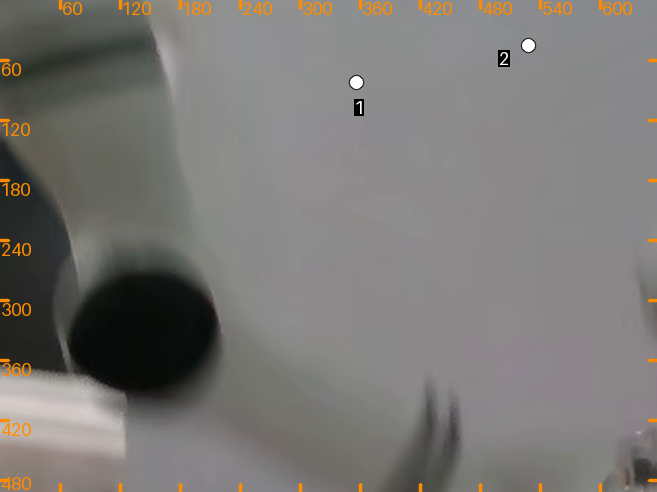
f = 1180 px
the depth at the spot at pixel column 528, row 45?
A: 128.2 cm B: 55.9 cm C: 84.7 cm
C
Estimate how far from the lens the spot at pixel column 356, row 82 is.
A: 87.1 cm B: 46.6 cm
A
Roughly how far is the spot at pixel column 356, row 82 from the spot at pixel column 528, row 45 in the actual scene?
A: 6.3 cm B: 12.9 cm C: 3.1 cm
B
